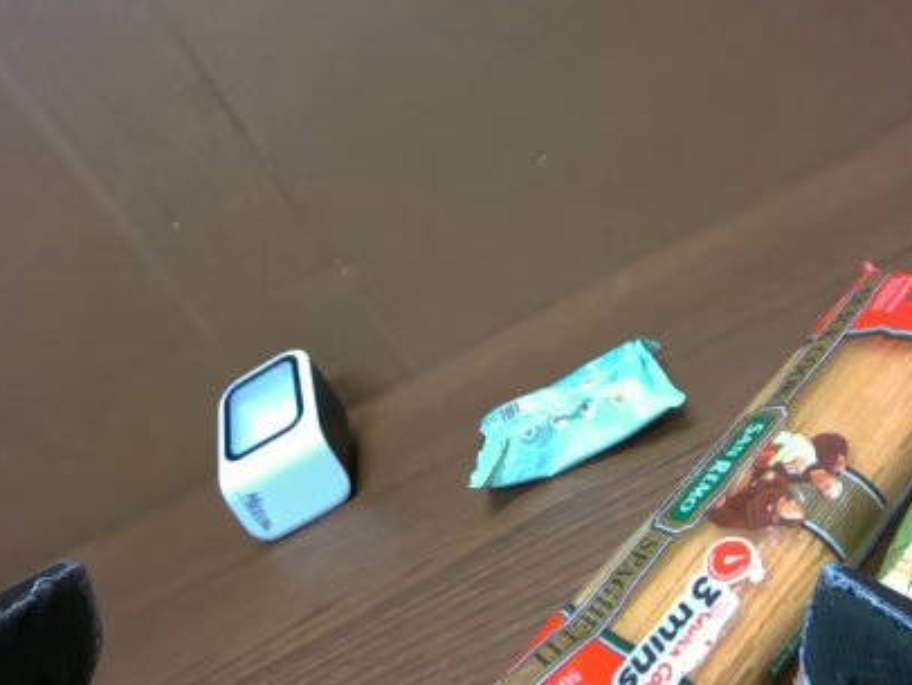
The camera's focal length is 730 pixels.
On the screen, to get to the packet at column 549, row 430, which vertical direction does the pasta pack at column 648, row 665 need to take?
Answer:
up
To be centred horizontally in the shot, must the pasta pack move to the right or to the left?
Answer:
left
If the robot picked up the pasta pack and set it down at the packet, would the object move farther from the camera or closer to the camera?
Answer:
farther
